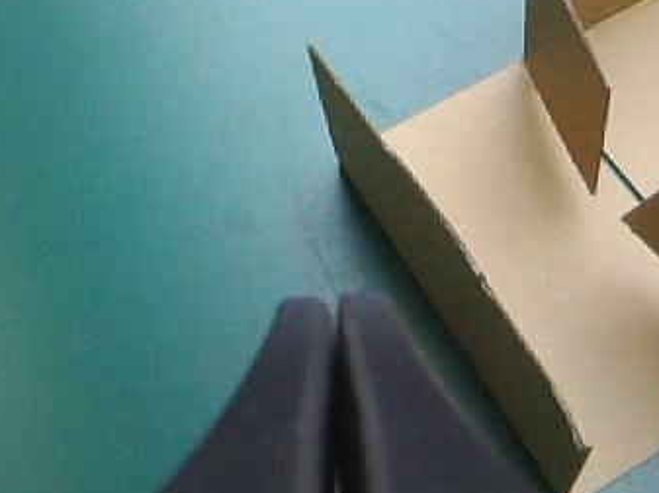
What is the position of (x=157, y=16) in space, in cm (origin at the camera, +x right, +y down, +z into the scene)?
(-9.4, -12.5, 51.7)

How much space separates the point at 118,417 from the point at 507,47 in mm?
258

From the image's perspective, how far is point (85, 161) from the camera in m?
0.480

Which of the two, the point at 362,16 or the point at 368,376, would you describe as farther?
the point at 362,16

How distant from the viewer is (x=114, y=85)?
50.0cm

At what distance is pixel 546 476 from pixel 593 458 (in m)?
0.020

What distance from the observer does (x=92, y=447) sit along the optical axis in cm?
41.9

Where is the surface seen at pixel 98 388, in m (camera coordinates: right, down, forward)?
(-0.099, 0.060, 0.430)

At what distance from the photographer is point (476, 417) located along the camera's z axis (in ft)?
1.338

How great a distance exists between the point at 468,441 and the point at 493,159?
0.379 metres

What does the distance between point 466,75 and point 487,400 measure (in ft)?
0.544

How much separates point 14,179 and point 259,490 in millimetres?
431

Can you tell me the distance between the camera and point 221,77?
1.626ft

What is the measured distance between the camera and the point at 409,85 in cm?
48.4

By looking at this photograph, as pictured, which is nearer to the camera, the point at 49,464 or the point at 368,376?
the point at 368,376

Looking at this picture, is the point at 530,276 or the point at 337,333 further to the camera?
the point at 530,276

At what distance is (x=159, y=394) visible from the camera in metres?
0.426

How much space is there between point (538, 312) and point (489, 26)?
0.160m

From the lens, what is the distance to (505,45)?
1.604 ft

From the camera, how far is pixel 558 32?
390mm

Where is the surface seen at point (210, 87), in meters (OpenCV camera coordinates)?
(-0.062, -0.082, 0.494)
